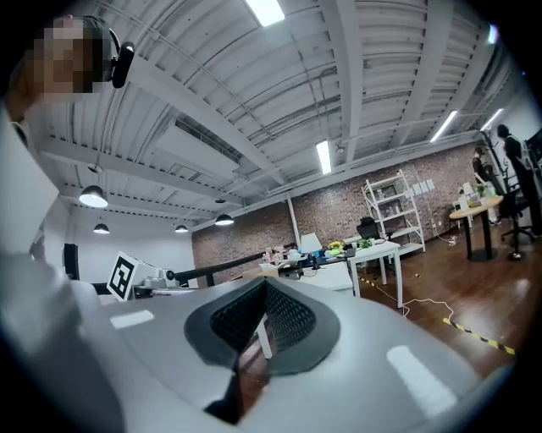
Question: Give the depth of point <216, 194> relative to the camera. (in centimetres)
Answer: about 370.2 cm

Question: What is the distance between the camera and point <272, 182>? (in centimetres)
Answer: about 405.8 cm

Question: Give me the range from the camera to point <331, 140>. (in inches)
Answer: about 92.2 in

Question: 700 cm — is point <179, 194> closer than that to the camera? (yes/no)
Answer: yes

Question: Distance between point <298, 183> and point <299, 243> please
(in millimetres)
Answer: about 1748 mm

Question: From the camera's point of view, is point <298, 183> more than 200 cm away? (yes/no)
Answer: yes

